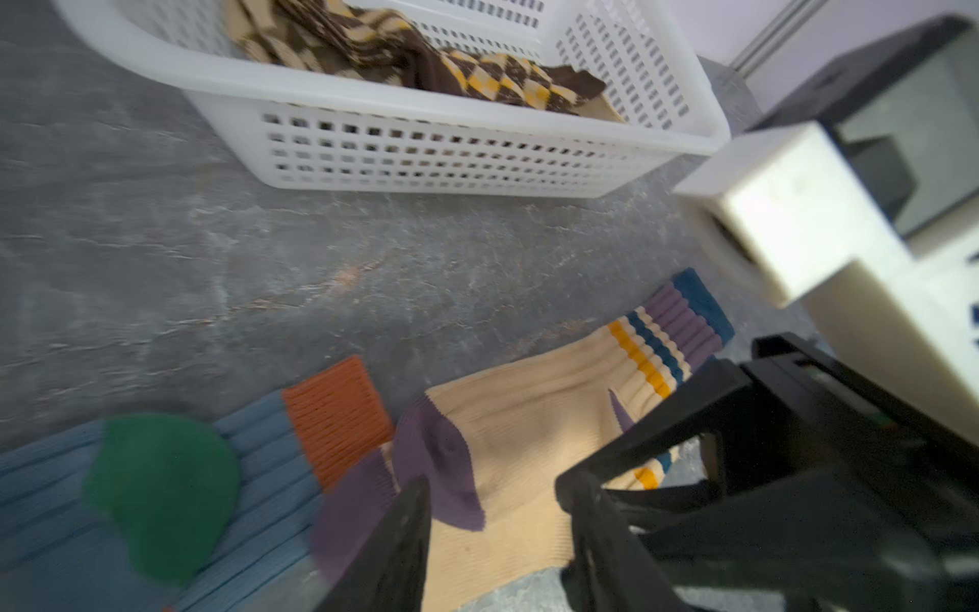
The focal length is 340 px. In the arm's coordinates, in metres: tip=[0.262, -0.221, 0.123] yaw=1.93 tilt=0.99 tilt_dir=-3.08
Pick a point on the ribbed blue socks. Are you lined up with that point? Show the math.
Ribbed blue socks: pixel (255, 475)
Where the gripper would land if it went straight down: (413, 491)
Error right in the image: about -0.073 m
Error up in the image: about 0.007 m
Image right, in the arm's axes = (cos(yaw), sin(yaw)) = (cos(1.93), sin(1.93)) = (-0.352, 0.936)
Image up, in the arm's axes = (-sin(yaw), cos(yaw)) = (-0.936, -0.352)
Move = error right * image right + error up * image up = -0.073 * (-0.352, 0.936) + 0.007 * (-0.936, -0.352) = (0.019, -0.071) m
New position = tip + move = (0.262, -0.221) + (0.019, -0.071) = (0.281, -0.292) m
Length of the move = sqrt(0.019^2 + (-0.071)^2) = 0.073 m
Lined up (within 0.02 m)? 0.073 >= 0.02, so no
